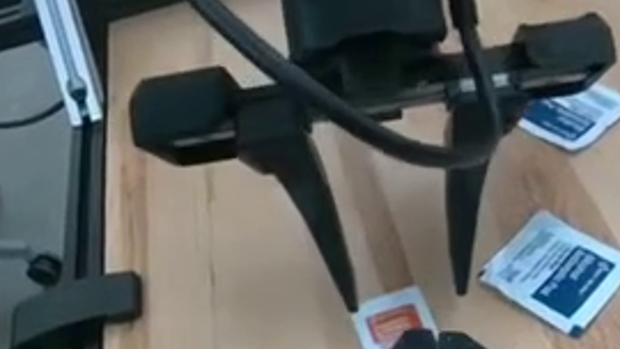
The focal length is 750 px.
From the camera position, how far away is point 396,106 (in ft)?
0.943

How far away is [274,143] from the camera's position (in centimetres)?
28.2

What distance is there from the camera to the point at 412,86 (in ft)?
0.932

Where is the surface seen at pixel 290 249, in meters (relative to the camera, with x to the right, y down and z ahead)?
(-0.008, 0.036, 0.356)

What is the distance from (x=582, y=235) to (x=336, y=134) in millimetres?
143

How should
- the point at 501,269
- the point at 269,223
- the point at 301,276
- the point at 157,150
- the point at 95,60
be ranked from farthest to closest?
1. the point at 95,60
2. the point at 269,223
3. the point at 301,276
4. the point at 501,269
5. the point at 157,150

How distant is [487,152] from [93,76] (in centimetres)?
28.1

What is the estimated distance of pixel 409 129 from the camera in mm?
399

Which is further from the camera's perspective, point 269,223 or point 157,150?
point 269,223

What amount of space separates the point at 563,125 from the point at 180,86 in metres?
0.194

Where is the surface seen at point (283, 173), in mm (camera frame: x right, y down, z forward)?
(-9, 0, 288)

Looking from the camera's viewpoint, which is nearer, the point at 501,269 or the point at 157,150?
the point at 157,150

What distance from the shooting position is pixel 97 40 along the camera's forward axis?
1.682 feet

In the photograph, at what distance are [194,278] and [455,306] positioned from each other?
0.411ft

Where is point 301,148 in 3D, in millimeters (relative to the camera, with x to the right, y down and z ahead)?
(-2, -9, 282)

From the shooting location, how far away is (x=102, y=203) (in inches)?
16.12

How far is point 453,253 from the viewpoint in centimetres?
29.2

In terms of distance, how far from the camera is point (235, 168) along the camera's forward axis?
1.327 ft

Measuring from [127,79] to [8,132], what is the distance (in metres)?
1.515

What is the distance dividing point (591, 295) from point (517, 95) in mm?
91

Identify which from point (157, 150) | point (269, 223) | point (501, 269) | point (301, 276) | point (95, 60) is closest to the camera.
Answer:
point (157, 150)

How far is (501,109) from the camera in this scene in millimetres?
280
